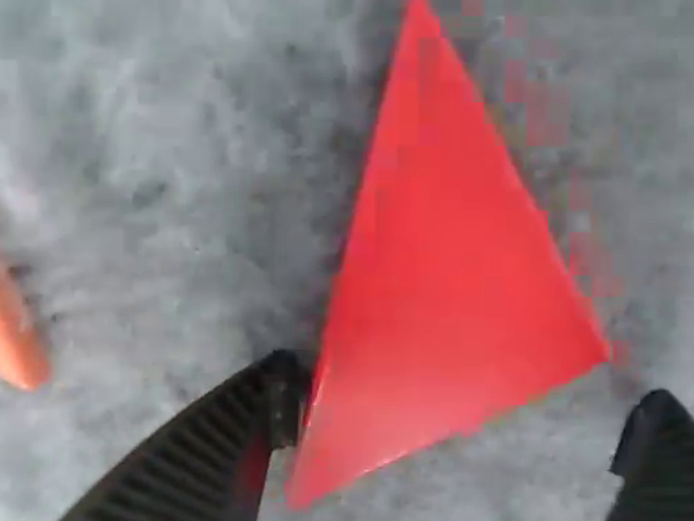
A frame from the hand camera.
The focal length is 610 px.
Which has more distance from the camera: the point at (126,467) or the point at (54,359)? Answer: The point at (54,359)
depth of the red triangle located at (440,277) Answer: 10.3cm
Q: distance between the point at (303,227) and the red triangle located at (440,277)? Answer: 2.5cm
What depth would a depth sensor at the camera report for the point at (465,132)? Answer: 9.4cm
How far away from the viewer does the point at (347,394) sit? Answer: 11.2cm
The point at (309,316) — depth? Answer: 11.1cm
What depth does the camera see the point at (74,181) at? Answer: 10.2cm
